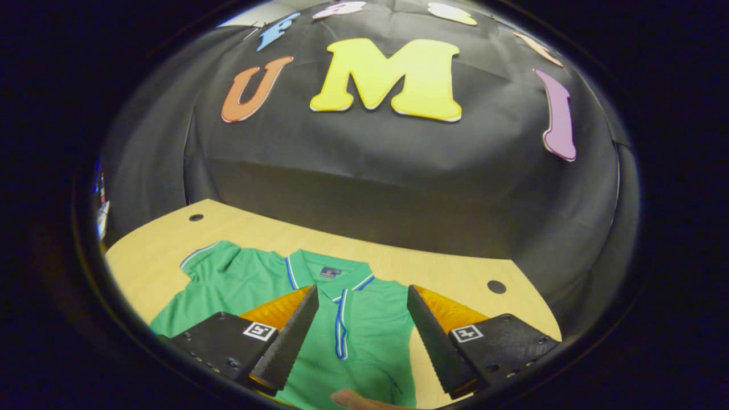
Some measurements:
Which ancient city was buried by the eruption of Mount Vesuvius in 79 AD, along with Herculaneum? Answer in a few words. Pompeii
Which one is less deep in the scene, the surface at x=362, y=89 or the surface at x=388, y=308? Closer: the surface at x=388, y=308
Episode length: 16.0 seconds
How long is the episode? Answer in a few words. 16.0 seconds
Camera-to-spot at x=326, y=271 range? Maybe 12.9 in.
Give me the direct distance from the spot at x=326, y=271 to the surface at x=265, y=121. Roughly 19.3 in in a straight line.
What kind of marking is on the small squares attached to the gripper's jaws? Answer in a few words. Black and white square codes
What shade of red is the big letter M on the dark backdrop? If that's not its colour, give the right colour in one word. Yellow
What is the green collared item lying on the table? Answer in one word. Shirt
